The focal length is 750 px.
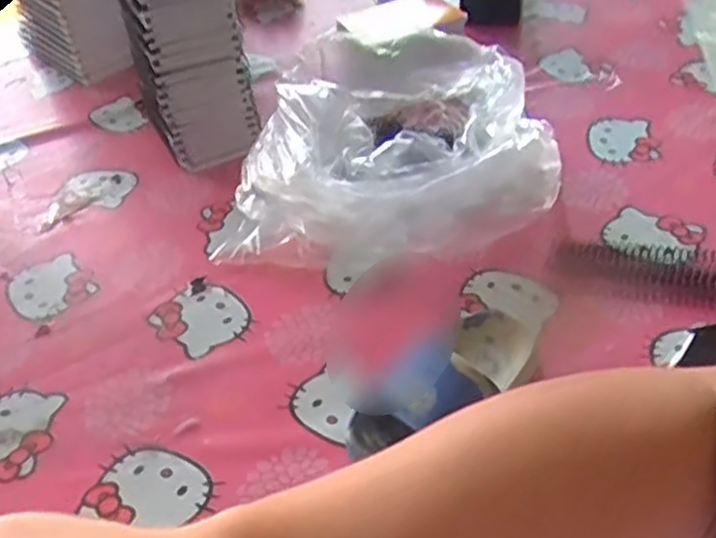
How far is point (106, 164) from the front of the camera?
0.835m

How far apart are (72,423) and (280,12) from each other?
0.724m

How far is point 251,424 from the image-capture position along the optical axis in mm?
563

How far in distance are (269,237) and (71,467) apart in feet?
0.822

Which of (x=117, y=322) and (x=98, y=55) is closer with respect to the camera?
(x=117, y=322)

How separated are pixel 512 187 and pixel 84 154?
481 mm

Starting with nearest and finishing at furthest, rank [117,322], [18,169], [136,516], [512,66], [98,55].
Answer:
[136,516] < [117,322] < [512,66] < [18,169] < [98,55]

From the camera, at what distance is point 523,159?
27.26 inches

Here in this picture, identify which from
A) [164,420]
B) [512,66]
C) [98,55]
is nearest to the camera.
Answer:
[164,420]

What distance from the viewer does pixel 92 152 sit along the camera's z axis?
0.853 metres

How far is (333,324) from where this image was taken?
63.1 cm

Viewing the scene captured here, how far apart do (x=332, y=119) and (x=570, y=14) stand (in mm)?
497

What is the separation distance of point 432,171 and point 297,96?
0.151m

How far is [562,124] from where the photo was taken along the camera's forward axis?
0.856 metres

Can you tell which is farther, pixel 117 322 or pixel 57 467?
pixel 117 322

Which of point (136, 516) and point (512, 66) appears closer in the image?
point (136, 516)

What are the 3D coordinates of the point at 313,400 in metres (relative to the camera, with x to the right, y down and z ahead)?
(-0.034, 0.100, 0.576)

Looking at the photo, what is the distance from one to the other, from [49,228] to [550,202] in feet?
1.610

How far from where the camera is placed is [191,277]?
685 mm

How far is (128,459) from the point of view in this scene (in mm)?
549

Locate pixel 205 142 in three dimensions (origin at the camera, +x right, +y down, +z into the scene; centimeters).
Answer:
(-16.0, -13.3, 79.4)

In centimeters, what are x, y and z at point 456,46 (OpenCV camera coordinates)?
(10.0, -22.5, 76.5)

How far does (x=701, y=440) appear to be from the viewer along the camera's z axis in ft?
0.864
